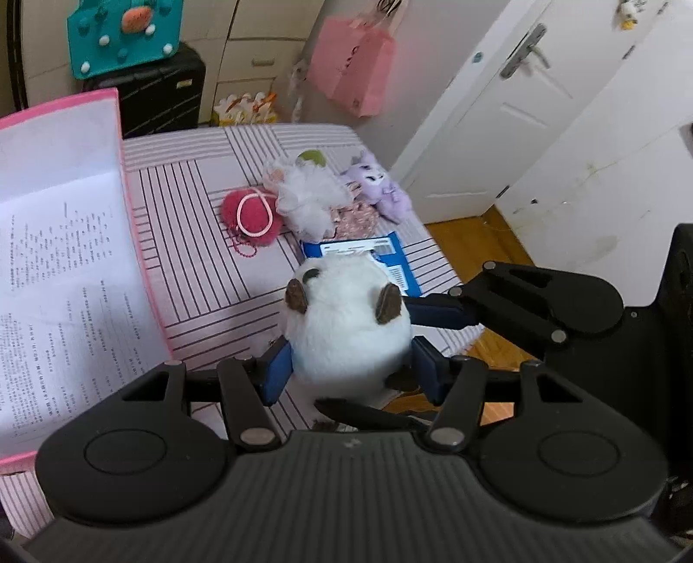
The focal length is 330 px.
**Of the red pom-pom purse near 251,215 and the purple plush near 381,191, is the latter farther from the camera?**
yes

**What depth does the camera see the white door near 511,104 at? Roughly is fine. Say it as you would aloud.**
eight hundred eighty millimetres

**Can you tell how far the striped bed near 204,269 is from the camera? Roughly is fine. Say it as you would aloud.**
two hundred seventy-eight millimetres

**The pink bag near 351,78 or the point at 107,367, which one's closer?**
the point at 107,367

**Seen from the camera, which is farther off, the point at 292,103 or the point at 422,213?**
the point at 422,213

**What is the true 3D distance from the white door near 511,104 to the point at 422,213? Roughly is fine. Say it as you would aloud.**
six hundred nine millimetres

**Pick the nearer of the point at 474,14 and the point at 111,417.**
the point at 111,417

